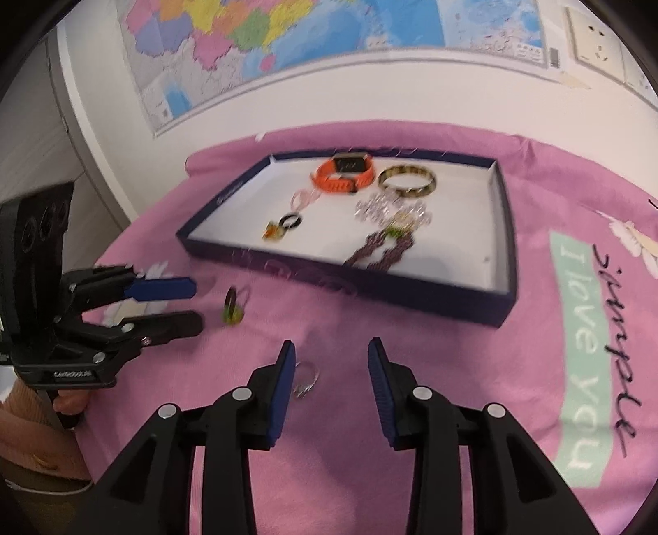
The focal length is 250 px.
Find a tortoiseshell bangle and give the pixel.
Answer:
[406, 181]

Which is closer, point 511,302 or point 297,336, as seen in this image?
point 511,302

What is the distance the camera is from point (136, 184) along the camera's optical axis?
83.0 cm

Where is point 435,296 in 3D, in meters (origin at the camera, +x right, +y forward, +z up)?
(0.057, 0.130, -0.006)

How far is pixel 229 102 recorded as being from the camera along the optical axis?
37.6 cm

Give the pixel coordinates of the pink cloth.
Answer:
(452, 371)

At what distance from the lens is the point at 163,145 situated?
0.558 metres

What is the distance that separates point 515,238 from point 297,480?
0.611 feet

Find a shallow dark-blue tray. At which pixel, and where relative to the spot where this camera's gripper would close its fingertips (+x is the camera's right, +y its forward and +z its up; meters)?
(370,288), offset (0.023, 0.022, 0.034)

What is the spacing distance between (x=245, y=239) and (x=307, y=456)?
201 millimetres

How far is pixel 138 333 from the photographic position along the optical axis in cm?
11.1

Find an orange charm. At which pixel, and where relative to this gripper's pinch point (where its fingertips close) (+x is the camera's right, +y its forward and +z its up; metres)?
(273, 231), offset (-0.053, 0.094, 0.085)

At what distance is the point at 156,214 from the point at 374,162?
0.410 meters

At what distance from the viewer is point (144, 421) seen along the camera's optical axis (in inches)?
5.09

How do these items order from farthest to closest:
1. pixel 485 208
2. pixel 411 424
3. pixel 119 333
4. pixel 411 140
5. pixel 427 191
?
pixel 411 140 → pixel 427 191 → pixel 485 208 → pixel 119 333 → pixel 411 424

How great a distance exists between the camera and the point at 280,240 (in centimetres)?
22.5

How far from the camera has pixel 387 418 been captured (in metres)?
0.074

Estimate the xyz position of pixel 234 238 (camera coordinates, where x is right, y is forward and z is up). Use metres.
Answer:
(-0.100, 0.246, 0.048)

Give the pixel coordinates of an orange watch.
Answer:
[343, 175]

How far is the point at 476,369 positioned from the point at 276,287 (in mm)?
147

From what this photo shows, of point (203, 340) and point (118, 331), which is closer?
point (118, 331)

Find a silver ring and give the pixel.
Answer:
(306, 378)

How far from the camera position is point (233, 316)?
17.2 cm
